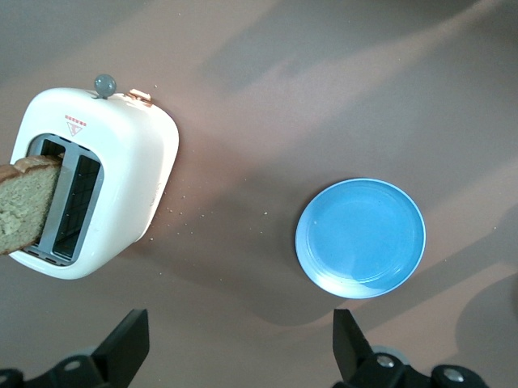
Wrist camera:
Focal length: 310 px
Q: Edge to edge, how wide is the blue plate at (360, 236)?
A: 20.1 cm
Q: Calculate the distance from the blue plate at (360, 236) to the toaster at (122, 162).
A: 36.7 cm
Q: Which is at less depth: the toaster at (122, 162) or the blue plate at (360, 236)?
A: The toaster
